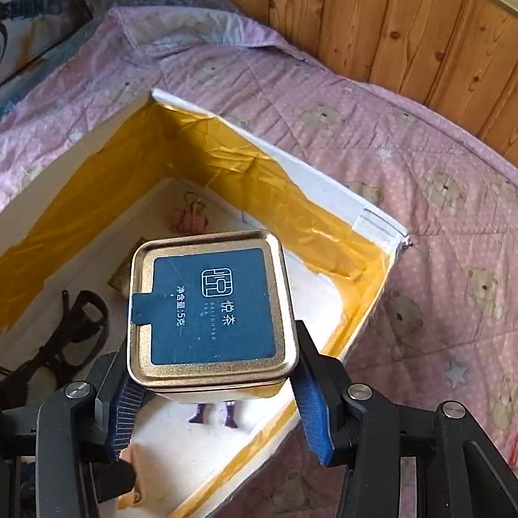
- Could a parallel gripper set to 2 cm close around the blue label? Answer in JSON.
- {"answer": false}
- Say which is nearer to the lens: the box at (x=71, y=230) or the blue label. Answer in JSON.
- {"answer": "blue label"}
